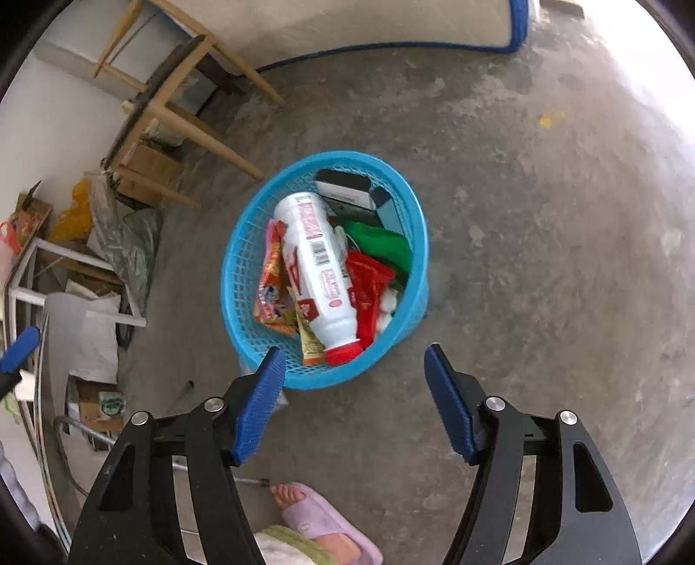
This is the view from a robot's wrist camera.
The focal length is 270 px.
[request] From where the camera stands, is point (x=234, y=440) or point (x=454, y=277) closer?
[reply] Point (x=234, y=440).
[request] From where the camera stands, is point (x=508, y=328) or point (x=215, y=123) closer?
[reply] Point (x=508, y=328).
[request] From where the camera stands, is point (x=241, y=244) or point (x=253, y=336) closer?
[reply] Point (x=253, y=336).
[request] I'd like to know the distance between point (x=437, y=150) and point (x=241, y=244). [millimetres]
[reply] Approx. 387 millimetres.
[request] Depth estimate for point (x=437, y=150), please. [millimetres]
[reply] Approx. 449 millimetres.
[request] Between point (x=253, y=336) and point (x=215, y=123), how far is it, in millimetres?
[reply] Approx. 1281 millimetres.
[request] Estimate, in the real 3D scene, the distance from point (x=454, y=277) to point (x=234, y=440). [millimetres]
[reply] Approx. 392 millimetres.
